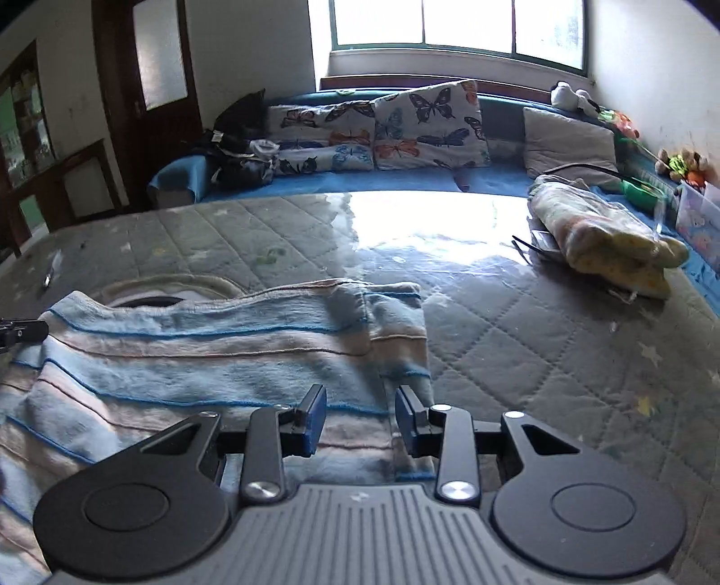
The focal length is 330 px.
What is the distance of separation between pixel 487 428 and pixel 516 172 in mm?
1757

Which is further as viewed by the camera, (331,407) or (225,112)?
(225,112)

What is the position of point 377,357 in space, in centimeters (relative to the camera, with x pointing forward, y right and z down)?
(20.7, 1.1, 2.9)

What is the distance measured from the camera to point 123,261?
0.348 meters

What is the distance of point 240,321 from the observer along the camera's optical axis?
0.806ft

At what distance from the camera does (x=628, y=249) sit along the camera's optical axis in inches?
9.16

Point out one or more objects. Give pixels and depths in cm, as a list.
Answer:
- grey quilted star-print counter (517,324): 23.1 cm

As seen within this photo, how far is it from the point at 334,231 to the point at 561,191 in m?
0.277

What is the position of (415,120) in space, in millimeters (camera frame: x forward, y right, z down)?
(1477, 277, -958)

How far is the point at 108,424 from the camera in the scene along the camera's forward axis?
6.92 inches

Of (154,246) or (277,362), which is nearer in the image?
(277,362)

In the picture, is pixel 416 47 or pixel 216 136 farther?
pixel 416 47

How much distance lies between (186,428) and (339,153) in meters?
1.617

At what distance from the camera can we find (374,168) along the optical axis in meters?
1.493

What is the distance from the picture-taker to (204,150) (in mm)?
1302

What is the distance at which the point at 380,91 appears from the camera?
1539 mm

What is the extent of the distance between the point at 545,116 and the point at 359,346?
187.6 cm

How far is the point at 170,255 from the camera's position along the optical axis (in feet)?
1.124
